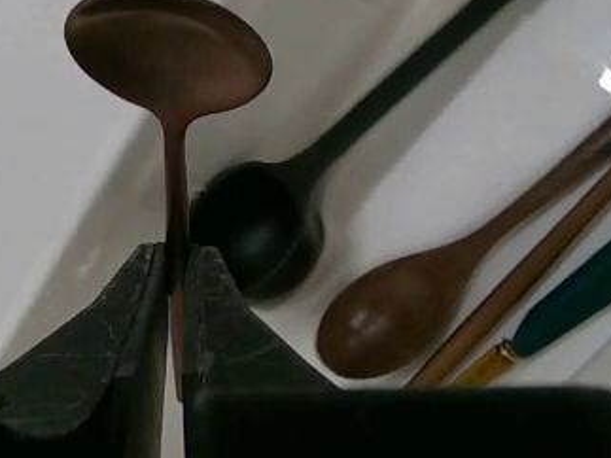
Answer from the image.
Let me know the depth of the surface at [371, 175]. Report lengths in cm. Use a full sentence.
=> The camera sees the surface at [371, 175] at a depth of 26.8 cm.
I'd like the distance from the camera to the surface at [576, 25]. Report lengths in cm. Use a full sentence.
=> The z-distance from the camera to the surface at [576, 25] is 23.5 cm.
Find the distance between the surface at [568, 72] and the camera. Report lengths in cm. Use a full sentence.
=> The range from the camera to the surface at [568, 72] is 23.7 cm.
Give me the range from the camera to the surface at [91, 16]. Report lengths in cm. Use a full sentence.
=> The distance from the camera to the surface at [91, 16] is 13.0 cm.
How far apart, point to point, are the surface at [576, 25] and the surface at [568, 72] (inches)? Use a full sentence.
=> Between the surface at [576, 25] and the surface at [568, 72], the distance is 0.6 in.
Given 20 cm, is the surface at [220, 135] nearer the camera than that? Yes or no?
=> No.
